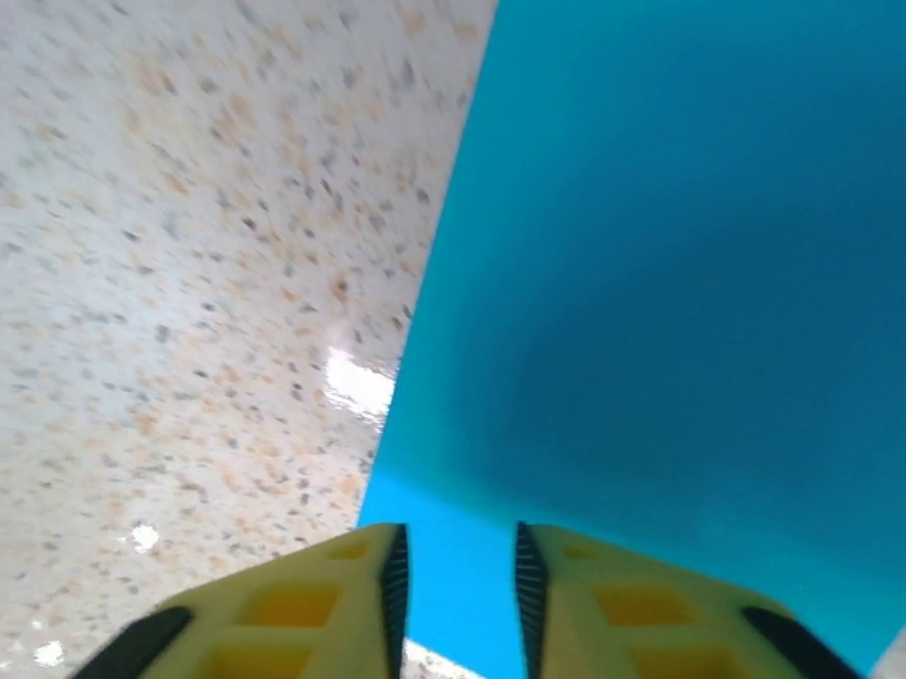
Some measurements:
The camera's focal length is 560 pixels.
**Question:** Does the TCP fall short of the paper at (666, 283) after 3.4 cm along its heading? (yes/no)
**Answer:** no

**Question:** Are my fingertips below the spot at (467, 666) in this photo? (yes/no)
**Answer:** no

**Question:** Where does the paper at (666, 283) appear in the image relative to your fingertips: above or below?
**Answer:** above

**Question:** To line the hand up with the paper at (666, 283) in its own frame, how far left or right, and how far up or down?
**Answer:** right by 3.3 cm, up by 4.2 cm

